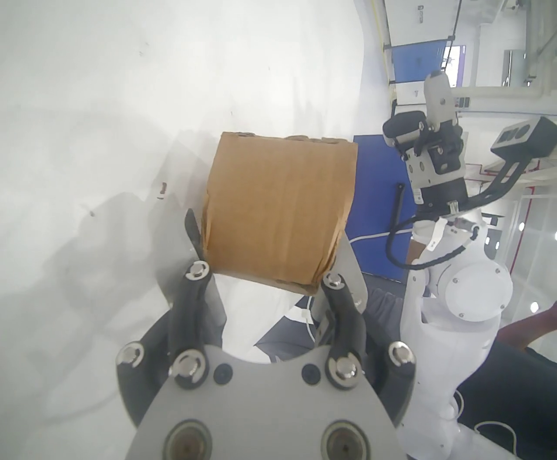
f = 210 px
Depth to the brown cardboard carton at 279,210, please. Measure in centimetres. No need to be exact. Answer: Estimated at 11 cm.
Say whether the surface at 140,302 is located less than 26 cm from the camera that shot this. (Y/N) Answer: Y.
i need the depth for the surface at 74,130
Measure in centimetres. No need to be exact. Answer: Roughly 9 cm.
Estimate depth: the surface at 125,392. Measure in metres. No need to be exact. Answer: Approximately 0.06 m.
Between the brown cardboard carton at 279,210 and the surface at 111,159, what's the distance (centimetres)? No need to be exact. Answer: It's about 10 cm.
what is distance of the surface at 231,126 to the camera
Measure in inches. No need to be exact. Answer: It's roughly 7 in from the lens.
